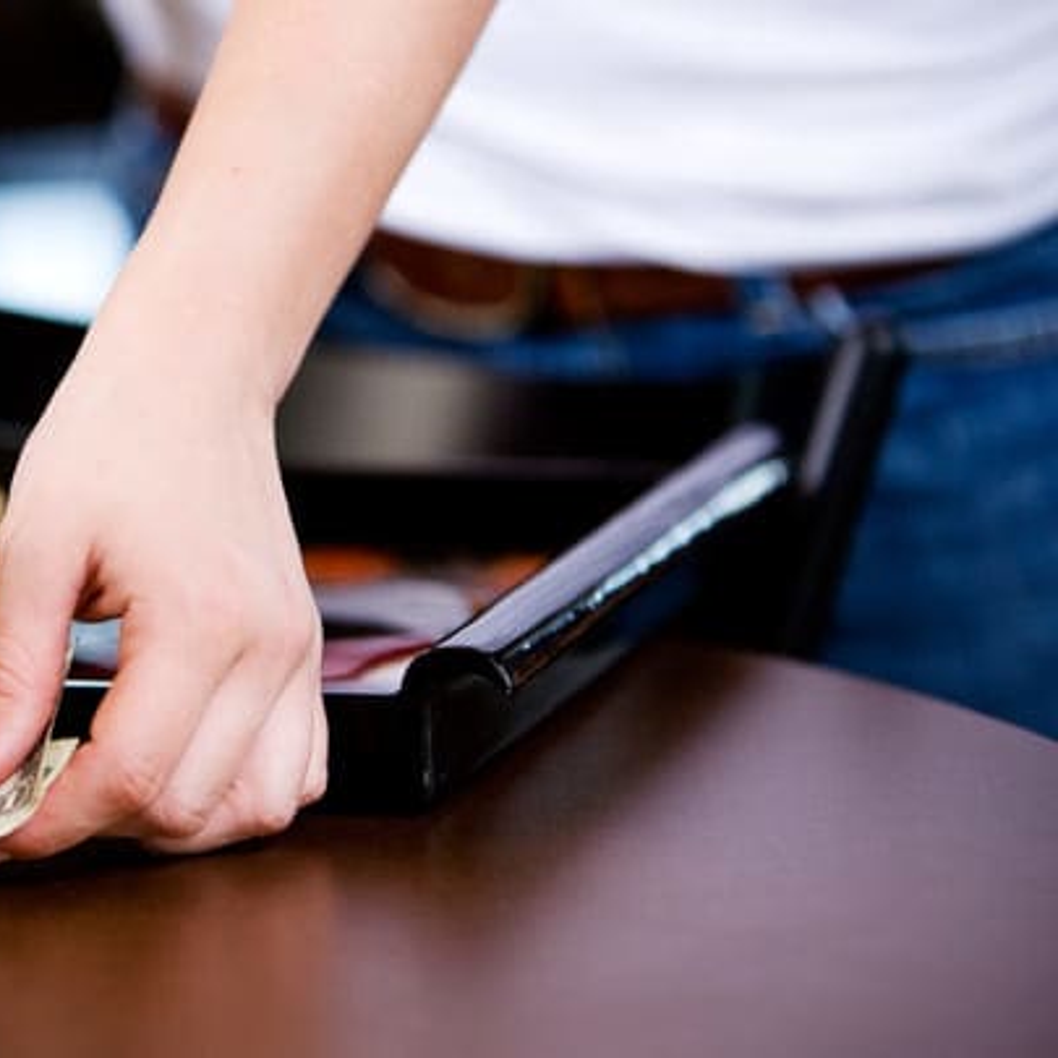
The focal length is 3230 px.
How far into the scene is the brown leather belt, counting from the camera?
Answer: 107.2 cm
